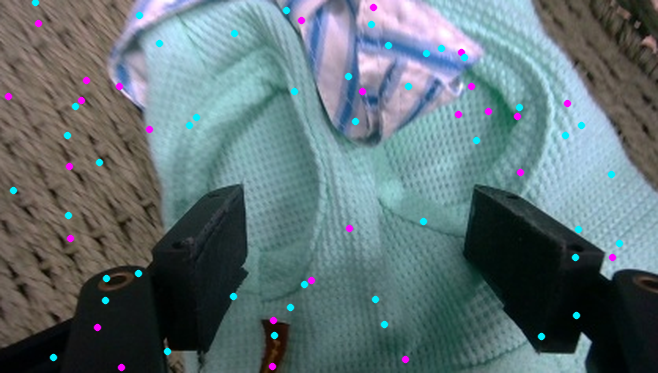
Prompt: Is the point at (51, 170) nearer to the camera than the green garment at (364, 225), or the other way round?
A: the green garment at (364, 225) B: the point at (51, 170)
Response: A

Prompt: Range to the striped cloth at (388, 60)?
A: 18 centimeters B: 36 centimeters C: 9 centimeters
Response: C

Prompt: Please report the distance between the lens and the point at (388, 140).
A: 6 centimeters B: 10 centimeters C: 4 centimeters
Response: B

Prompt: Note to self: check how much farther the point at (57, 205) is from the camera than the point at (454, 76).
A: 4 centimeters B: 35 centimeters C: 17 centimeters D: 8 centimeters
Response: A

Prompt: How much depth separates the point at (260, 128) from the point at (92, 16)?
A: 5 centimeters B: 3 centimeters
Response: B

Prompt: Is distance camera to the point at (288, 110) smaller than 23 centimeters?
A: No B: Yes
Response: B

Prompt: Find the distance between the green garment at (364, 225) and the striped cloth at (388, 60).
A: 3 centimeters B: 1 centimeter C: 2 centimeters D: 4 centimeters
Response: D

